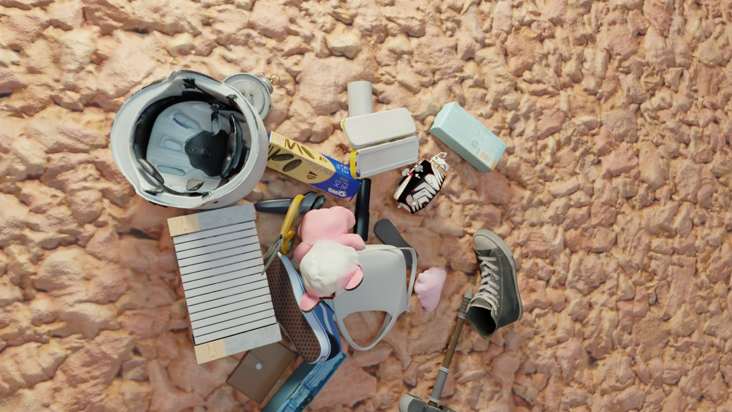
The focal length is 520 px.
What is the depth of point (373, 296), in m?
1.05
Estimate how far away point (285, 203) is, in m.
1.04
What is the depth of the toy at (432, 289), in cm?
115.6
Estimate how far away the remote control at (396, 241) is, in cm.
115.8
